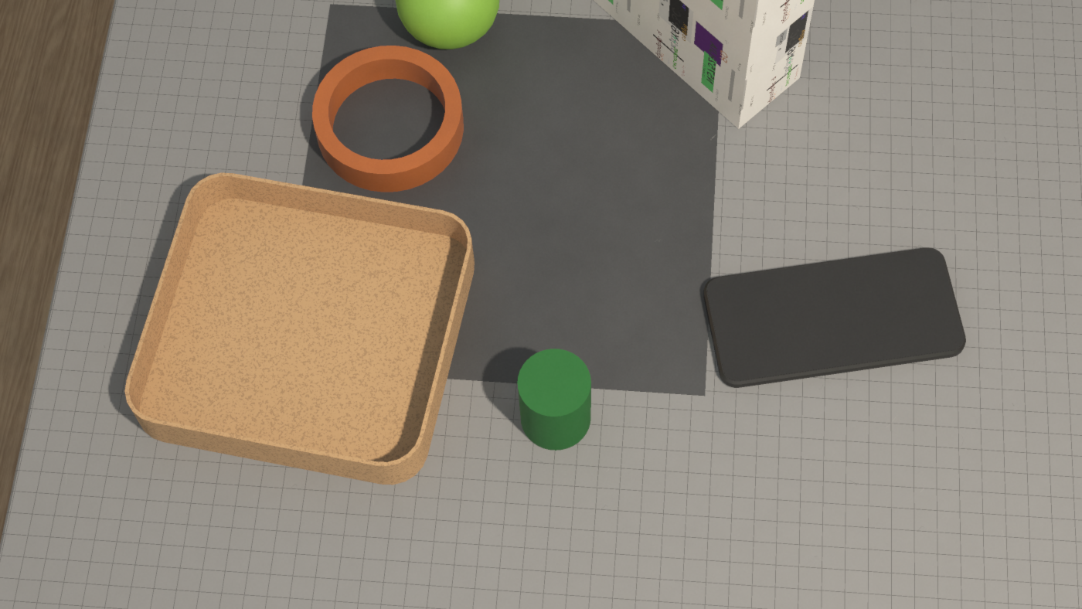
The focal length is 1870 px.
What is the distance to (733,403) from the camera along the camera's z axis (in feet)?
3.746

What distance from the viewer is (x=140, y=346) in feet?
3.710

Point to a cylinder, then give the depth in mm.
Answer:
(555, 399), 1086 mm

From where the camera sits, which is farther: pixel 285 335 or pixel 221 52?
pixel 221 52

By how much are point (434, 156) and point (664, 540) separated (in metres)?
0.287

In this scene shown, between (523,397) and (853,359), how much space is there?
0.210m

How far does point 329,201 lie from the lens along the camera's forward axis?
1182mm

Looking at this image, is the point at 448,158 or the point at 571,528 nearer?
the point at 571,528

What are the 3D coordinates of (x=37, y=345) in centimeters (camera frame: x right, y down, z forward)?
(-57.5, 4.6, 213.1)

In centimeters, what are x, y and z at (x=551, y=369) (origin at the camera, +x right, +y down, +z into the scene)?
(0.6, 3.8, 109.4)

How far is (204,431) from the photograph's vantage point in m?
1.106

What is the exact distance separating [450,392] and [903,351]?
27.9 centimetres

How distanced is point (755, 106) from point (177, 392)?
0.413 m

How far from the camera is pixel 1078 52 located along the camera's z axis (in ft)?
4.079

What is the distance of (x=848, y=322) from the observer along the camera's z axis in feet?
3.785

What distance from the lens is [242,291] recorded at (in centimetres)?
117.8

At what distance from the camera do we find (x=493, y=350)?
116.0 centimetres
